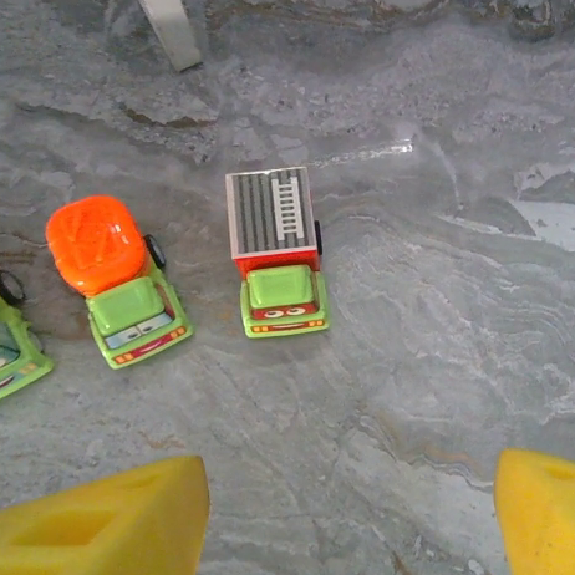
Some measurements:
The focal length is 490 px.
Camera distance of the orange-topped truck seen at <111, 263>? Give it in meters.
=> 0.146 m.
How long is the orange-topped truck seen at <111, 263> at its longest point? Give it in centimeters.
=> 5.4 cm.
